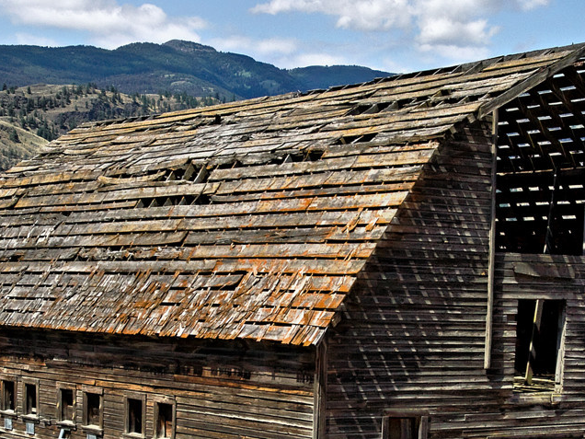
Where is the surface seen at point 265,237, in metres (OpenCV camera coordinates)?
(-0.44, 0.31, 19.74)

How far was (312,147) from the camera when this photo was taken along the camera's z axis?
68.5 feet

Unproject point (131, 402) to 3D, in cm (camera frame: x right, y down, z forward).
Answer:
(-286, 325, 2111)

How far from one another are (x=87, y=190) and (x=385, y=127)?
847 cm

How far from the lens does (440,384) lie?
60.3ft

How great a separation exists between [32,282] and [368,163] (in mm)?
8611

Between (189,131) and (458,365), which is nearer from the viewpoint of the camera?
(458,365)

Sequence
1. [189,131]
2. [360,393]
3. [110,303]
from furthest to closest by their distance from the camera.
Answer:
[189,131] → [110,303] → [360,393]

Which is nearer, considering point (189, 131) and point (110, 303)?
point (110, 303)

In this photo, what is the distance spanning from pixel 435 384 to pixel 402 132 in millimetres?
4192

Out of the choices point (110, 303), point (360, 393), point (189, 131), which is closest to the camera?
point (360, 393)

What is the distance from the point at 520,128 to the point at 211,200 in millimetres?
5738

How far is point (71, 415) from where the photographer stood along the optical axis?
74.1ft

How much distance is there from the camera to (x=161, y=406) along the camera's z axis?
66.9 ft

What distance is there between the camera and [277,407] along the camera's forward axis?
17.9 metres

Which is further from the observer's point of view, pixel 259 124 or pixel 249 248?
pixel 259 124

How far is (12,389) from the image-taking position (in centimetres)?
2455

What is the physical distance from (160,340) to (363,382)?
408 cm

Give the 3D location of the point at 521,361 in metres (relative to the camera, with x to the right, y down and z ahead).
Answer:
(4.21, 2.59, 21.52)

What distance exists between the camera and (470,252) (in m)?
18.9

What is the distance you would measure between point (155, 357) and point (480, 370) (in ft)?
18.2

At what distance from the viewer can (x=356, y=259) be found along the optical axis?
17.6m

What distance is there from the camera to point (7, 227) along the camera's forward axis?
27.5 m
